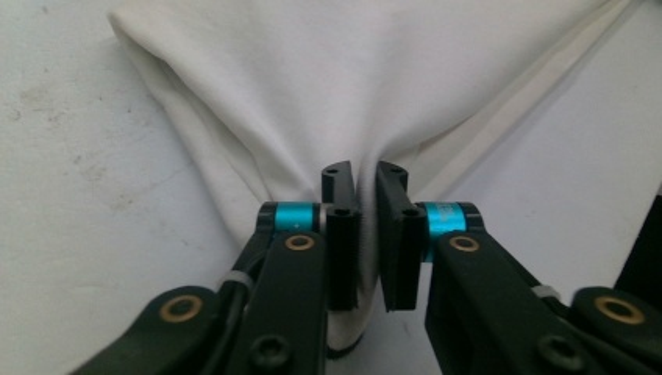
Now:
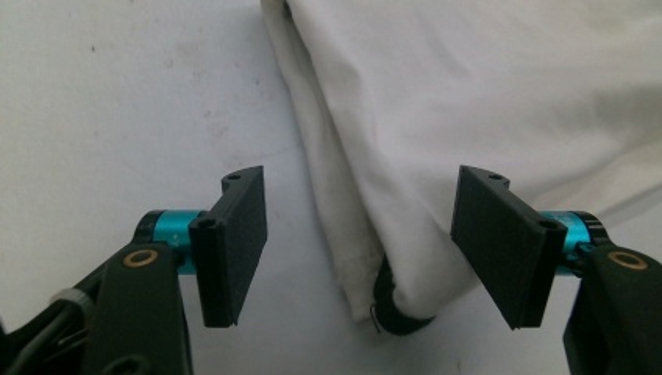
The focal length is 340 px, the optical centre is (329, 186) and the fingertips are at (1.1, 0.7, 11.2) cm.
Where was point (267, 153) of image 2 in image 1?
[158, 182]
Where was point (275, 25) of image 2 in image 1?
[134, 46]
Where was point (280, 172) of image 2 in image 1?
[177, 197]
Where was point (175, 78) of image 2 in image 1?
[28, 131]
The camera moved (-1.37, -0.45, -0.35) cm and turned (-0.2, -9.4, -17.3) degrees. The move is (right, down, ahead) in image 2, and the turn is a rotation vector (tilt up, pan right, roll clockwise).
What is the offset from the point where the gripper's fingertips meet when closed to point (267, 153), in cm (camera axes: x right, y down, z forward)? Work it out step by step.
Same point in image 1: (158, 182)
Lens distortion: small
Corrected for the turn = (158, 182) rotated by (0.2, 9.4, 17.3) degrees = (231, 142)
Shift in x = 231 - 267 = -36 px
Pixels from centre = 231 - 329 = -98 px
Depth = (focal length * move right - pixels from centre * move ahead) / shift = (340 * (-1.37) - (-98) * (-0.35)) / (-36) = (-465.8 - 34.3) / (-36) = -500.1 / (-36) = 13.9 cm
Right of the camera = (x - centre x) * depth / focal length = (267 - 329) * 13.9 / 340 = -2.5 cm
Down from the camera = (y - centre y) * depth / focal length = (153 - 186) * 13.9 / 340 = -1.3 cm
From the fingertips = (right, down, depth) - fingertips = (-2.5, -1.3, 13.9) - (1.1, 0.7, 11.2) = (-3.6, -2.0, 2.7) cm
Between the fingers? no
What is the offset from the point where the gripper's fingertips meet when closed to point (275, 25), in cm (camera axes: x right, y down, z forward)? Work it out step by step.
Same point in image 1: (134, 46)
Lens distortion: small
Corrected for the turn = (134, 46) rotated by (0.2, 9.4, 17.3) degrees = (247, 13)
Shift in x = 247 - 275 = -28 px
Pixels from centre = 247 - 329 = -82 px
Depth = (focal length * move right - pixels from centre * move ahead) / shift = (340 * (-1.37) - (-82) * (-0.35)) / (-28) = (-465.8 - 28.7) / (-28) = -494.5 / (-28) = 17.7 cm
Right of the camera = (x - centre x) * depth / focal length = (275 - 329) * 17.7 / 340 = -2.8 cm
Down from the camera = (y - centre y) * depth / focal length = (25 - 186) * 17.7 / 340 = -8.4 cm
From the fingertips = (right, down, depth) - fingertips = (-2.8, -8.4, 17.7) - (1.1, 0.7, 11.2) = (-3.9, -9.1, 6.5) cm
Between the fingers? no
